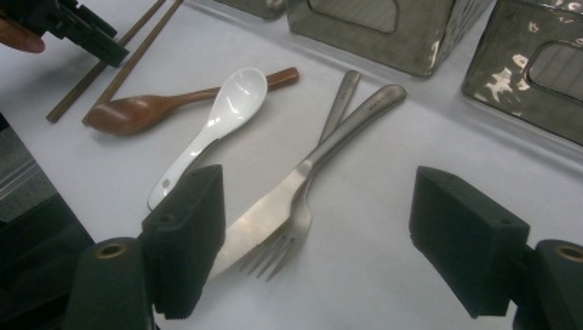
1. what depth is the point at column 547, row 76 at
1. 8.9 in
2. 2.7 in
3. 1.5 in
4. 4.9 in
1
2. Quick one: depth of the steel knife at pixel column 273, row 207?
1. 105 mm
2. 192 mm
2
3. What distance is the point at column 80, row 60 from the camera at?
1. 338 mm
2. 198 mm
1
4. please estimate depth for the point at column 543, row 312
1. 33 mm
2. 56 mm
2
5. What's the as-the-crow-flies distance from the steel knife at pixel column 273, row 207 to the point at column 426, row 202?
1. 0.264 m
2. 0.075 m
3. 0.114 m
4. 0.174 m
3
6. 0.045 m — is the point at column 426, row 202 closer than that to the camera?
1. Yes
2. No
2
